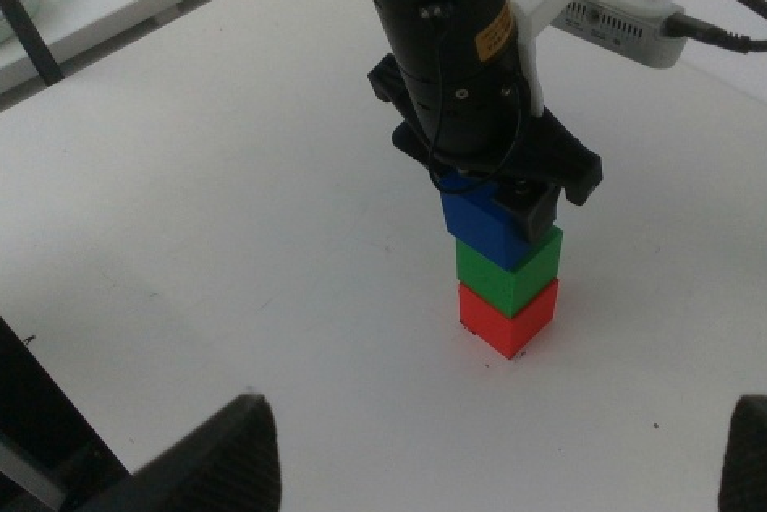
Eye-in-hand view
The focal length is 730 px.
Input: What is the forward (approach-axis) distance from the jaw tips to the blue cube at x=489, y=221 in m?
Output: 0.285 meters along the approach axis.
